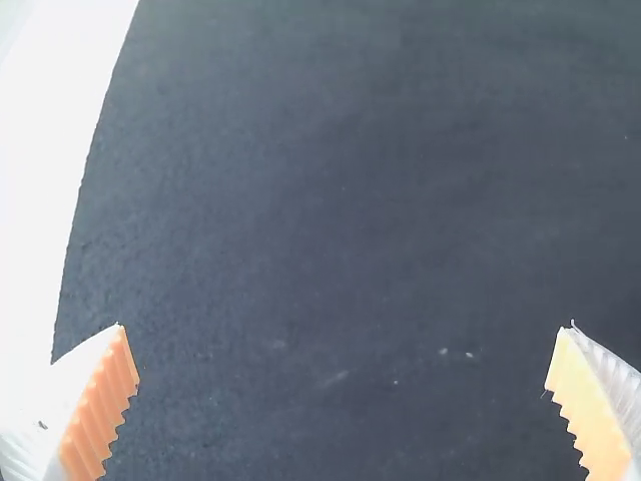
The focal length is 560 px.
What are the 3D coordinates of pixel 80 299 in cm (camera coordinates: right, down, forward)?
(-20.9, 3.8, 39.0)

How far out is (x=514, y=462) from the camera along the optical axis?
299 millimetres

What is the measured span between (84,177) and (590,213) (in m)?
0.440

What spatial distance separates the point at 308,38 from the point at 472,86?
0.178 metres

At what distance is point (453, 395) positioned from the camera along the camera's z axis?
32.7cm

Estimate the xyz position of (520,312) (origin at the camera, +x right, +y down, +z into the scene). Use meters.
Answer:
(0.117, 0.041, 0.352)

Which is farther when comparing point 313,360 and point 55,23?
point 55,23

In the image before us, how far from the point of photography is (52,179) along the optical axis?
481mm

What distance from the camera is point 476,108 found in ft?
1.490

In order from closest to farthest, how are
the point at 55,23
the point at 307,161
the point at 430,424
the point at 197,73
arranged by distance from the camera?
1. the point at 430,424
2. the point at 307,161
3. the point at 197,73
4. the point at 55,23

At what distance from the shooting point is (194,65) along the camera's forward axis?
1.735 ft

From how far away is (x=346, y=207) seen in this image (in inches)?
16.16

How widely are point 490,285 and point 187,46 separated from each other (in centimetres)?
41.3

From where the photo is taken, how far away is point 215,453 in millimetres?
320

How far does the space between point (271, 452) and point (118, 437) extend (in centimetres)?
11.0

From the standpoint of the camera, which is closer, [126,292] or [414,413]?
[414,413]

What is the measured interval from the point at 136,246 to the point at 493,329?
275 mm

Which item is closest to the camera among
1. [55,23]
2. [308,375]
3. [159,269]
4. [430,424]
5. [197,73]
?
[430,424]

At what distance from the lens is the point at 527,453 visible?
30.1 centimetres

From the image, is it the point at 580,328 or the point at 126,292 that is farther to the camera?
the point at 126,292

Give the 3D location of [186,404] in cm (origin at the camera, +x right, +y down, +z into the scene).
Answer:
(-10.4, 10.1, 33.9)

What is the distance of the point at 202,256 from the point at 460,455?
0.231 metres

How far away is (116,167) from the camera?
0.462 meters
